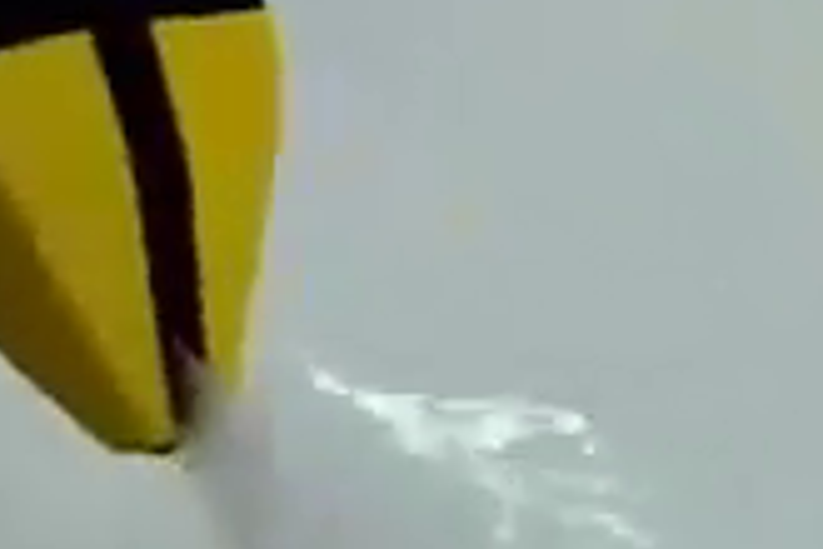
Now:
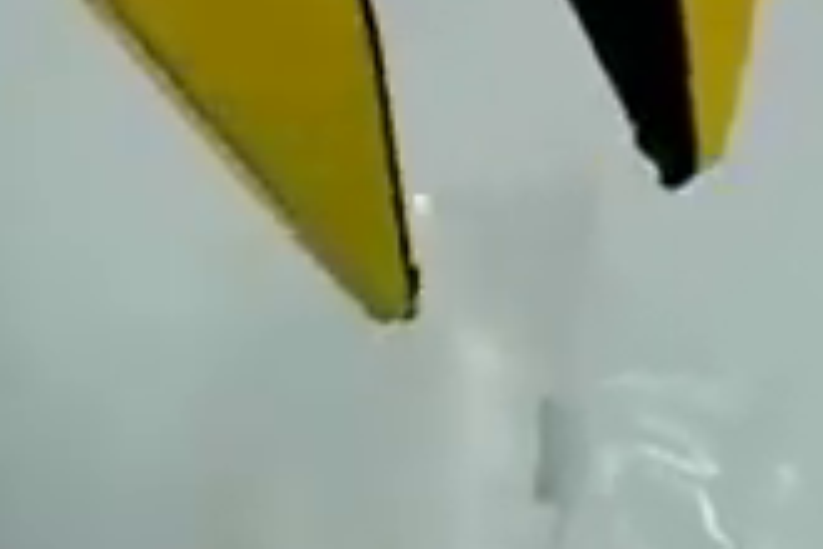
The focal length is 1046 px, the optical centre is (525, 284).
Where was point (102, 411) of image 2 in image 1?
out of view
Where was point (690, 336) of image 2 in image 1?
[647, 451]
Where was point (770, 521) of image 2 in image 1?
out of view
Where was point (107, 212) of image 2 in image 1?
hidden
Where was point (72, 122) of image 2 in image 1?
hidden
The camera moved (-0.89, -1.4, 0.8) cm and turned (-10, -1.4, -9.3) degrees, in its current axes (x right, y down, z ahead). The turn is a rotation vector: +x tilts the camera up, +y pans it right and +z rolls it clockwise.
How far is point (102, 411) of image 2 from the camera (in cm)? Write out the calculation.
Same point in image 1: out of view, so can't triangulate
Estimated depth ≈ 21.8 cm
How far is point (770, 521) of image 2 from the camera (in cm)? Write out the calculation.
Same point in image 1: out of view, so can't triangulate
Estimated depth ≈ 27.7 cm
